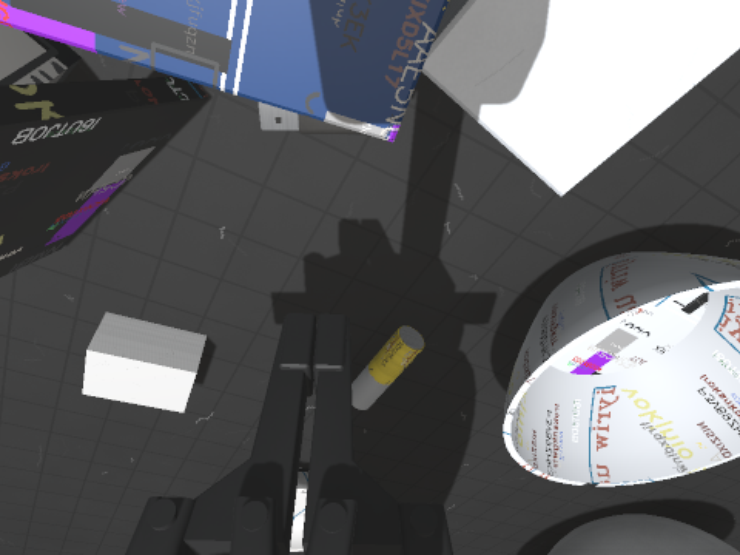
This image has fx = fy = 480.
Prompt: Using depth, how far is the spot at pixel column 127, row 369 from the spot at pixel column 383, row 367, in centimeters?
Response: About 10.9 centimeters

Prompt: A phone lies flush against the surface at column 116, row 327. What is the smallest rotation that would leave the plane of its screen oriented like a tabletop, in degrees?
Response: About 90 degrees

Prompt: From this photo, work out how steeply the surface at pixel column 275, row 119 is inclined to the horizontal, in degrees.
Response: About 0 degrees

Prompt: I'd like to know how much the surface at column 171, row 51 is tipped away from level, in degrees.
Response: About 0 degrees

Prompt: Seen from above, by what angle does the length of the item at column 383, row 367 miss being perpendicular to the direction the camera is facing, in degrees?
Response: About 61 degrees

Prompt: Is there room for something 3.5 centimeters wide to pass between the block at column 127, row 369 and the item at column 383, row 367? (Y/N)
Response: Y

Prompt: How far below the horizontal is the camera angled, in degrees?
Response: About 49 degrees

